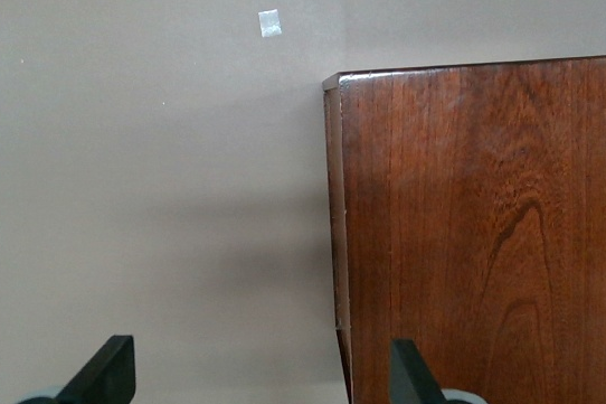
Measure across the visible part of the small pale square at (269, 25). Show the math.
True size: about 3.2 cm
Opposite edges: (267, 10), (272, 36)
Size in the image = sqrt((272 - 267)^2 + (36 - 10)^2) = 26 px
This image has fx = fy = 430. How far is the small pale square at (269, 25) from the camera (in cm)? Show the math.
Depth = focal length * true size / size in the image = 430 * 3.2 / 26 = 52.9 cm
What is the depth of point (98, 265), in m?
0.59
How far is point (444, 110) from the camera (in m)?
0.34
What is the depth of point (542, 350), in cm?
38.6
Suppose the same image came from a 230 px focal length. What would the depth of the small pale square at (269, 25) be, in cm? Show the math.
Depth = focal length * true size / size in the image = 230 * 3.2 / 26 = 28.3 cm
